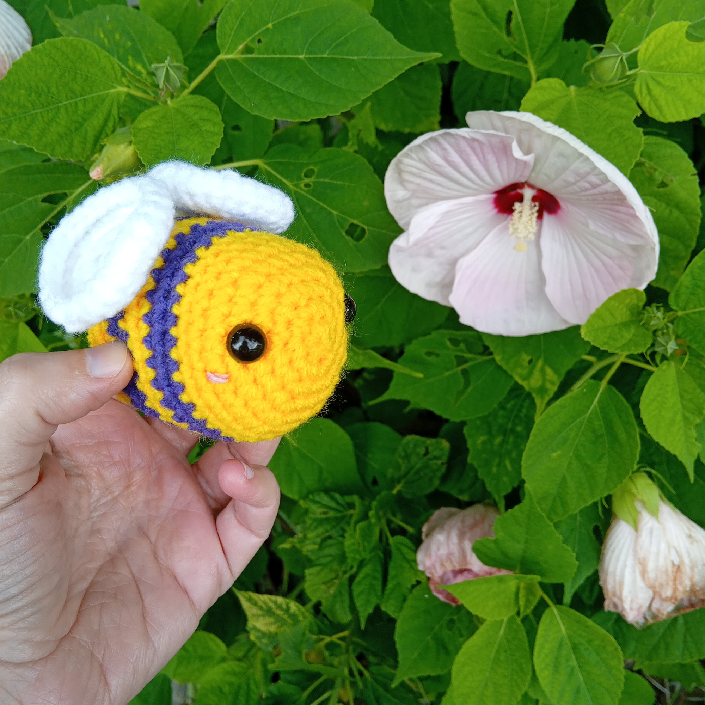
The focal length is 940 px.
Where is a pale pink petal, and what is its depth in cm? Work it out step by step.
Position in the image: (576, 175)
Edges: (482, 110), (657, 238)
Apparent size = √((657 - 482)² + (238 - 110)²) = 217 px
True size ≈ 10.4 cm
Depth = focal length · true size / apparent size = 940 · 10.4 / 217 = 45.1 cm
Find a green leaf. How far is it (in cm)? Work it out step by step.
Position in the image: (669, 203)
Edges: (661, 138), (674, 284)
Apparent size = √((674 - 661)² + (284 - 138)²) = 147 px
True size ≈ 7.8 cm
Depth = focal length · true size / apparent size = 940 · 7.8 / 147 = 49.9 cm
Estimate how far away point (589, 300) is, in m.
0.51
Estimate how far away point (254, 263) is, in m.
0.36
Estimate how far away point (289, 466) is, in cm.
61.2
